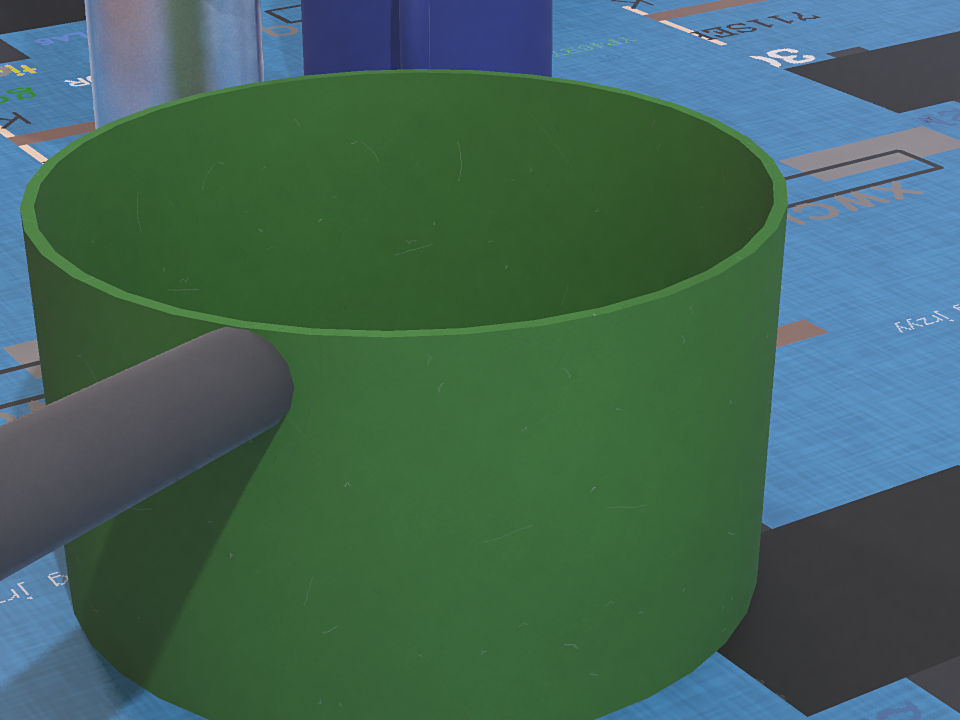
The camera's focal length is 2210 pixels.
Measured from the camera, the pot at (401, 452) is 0.429 meters away.
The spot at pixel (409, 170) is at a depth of 0.580 meters.
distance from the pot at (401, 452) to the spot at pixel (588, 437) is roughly 0.038 meters
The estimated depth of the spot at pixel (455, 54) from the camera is 0.770 meters.
